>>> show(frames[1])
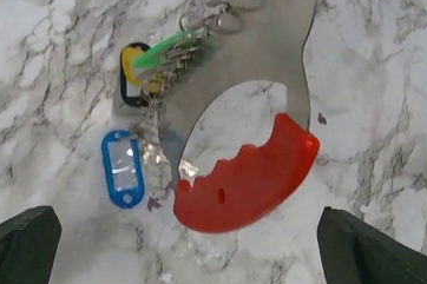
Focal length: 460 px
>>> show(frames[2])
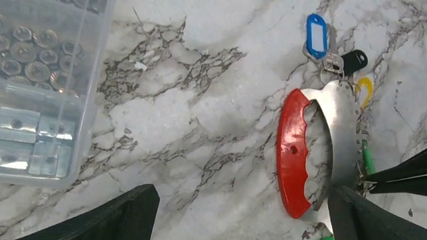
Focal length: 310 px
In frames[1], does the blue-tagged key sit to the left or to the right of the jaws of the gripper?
Left
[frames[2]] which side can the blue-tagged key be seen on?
Right
